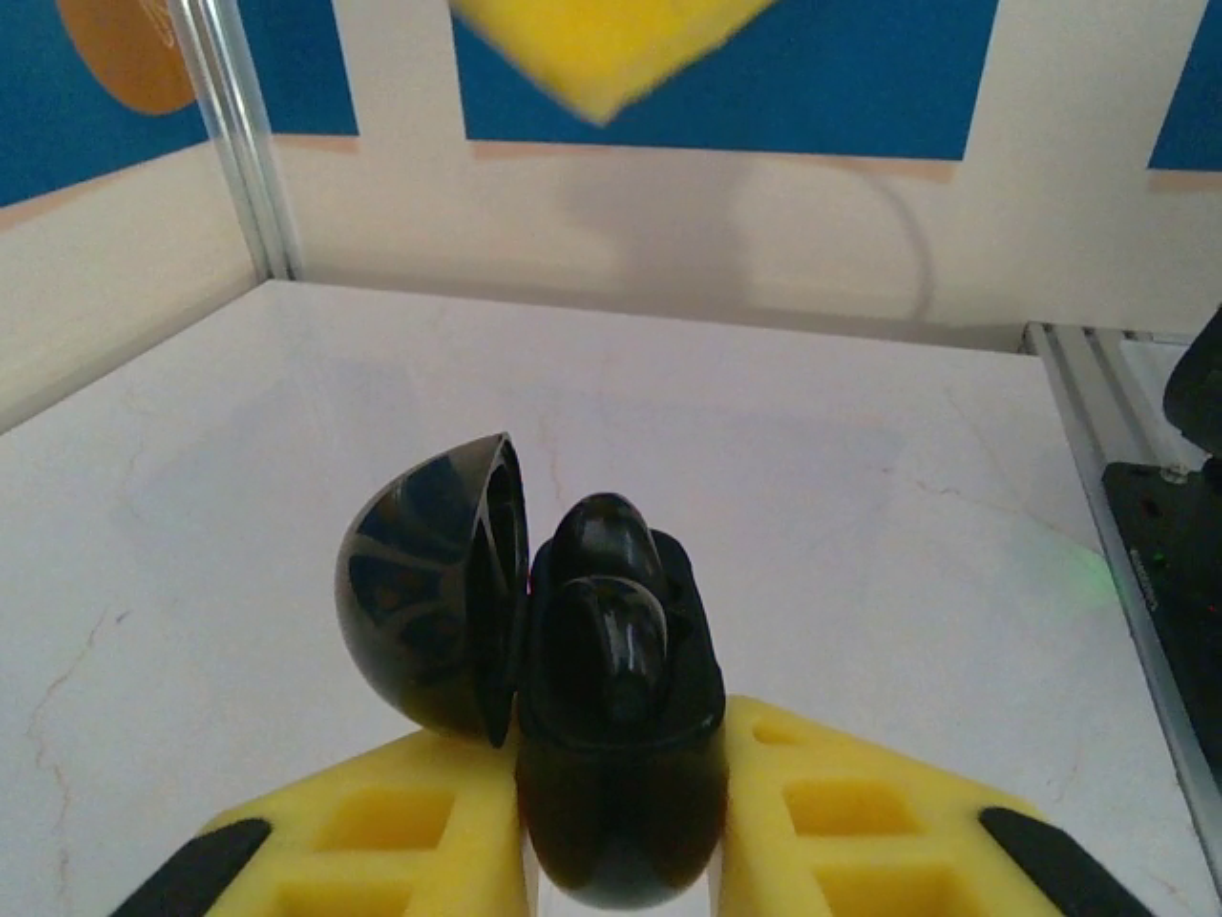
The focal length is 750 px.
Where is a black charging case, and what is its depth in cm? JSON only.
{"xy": [621, 765], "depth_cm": 6.3}
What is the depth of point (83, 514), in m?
0.448
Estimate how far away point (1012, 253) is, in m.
0.593
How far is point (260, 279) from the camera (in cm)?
78.6
